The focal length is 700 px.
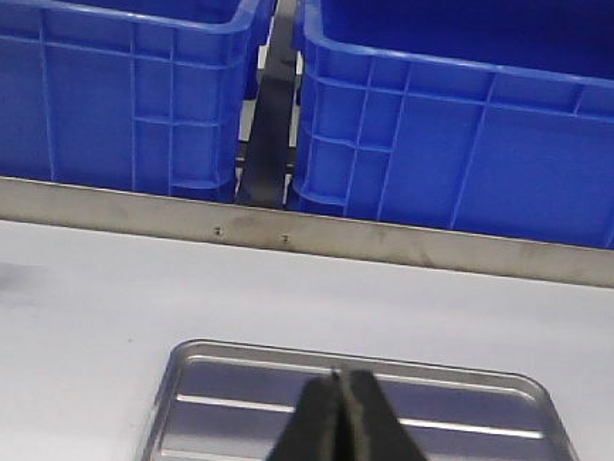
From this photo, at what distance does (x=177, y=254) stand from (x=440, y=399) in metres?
0.243

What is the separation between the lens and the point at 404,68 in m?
0.517

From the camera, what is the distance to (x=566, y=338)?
519 mm

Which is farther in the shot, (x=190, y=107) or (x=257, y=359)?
(x=190, y=107)

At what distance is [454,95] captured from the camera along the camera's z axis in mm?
529

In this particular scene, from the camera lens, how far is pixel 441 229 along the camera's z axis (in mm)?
596

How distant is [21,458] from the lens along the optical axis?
0.351 meters

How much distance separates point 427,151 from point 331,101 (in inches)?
3.46

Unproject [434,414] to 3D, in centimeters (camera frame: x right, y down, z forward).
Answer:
(7.6, 11.0, 41.6)

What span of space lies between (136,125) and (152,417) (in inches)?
9.99

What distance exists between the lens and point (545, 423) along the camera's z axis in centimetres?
41.8

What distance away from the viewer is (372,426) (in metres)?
0.093

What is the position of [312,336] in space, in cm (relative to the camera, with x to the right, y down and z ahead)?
(0.4, 7.3, 48.0)

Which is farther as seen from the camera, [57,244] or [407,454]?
[57,244]

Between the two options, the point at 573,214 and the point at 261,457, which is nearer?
the point at 261,457

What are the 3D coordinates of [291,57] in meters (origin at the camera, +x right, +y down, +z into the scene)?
(-0.020, -0.220, 0.892)

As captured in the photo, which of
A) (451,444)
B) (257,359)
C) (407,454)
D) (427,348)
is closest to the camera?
(407,454)

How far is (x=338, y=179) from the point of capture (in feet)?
1.882

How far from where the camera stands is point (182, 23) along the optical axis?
1.654 feet

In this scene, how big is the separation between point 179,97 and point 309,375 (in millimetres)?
238

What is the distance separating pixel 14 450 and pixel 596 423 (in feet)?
1.098

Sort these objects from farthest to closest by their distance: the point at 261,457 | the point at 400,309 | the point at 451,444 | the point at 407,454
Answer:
the point at 400,309 > the point at 451,444 > the point at 261,457 > the point at 407,454

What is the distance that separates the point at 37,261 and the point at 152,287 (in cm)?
9.0
